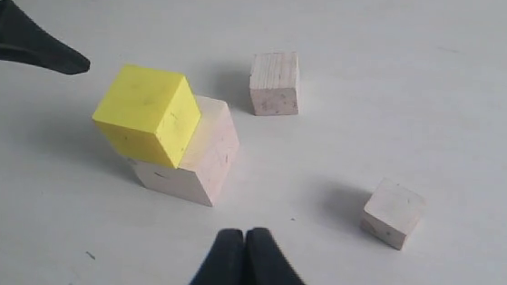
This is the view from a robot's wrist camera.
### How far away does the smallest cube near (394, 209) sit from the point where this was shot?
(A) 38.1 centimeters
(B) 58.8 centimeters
(A) 38.1 centimeters

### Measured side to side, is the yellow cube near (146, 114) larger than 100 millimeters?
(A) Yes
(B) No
(B) No

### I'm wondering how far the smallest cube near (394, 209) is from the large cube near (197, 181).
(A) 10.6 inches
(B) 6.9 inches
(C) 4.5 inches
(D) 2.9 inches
(B) 6.9 inches

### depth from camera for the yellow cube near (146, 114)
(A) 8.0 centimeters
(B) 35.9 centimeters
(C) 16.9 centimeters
(B) 35.9 centimeters

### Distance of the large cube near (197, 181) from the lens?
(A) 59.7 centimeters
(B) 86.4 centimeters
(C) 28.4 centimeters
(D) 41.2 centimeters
(D) 41.2 centimeters

